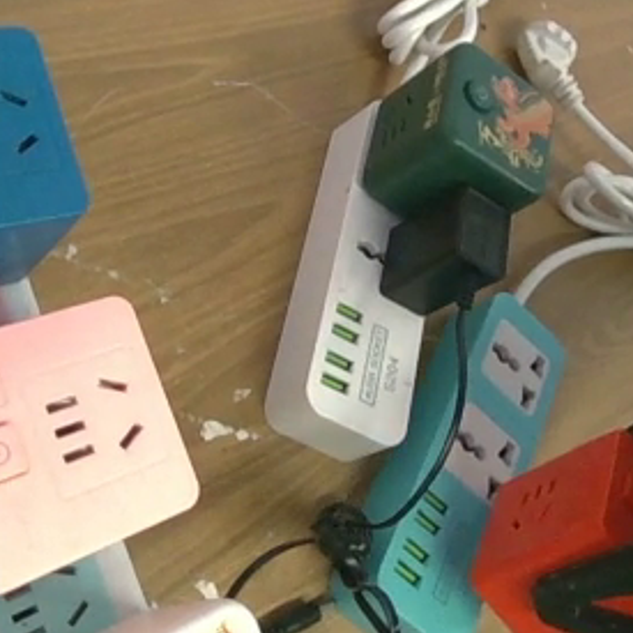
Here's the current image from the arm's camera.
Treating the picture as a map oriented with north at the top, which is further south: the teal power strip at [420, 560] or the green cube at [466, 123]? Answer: The teal power strip.
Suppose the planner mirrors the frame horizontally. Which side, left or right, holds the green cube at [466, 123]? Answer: Left.
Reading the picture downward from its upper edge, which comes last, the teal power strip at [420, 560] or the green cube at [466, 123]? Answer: The teal power strip.
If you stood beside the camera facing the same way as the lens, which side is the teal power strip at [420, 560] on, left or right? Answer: Right.
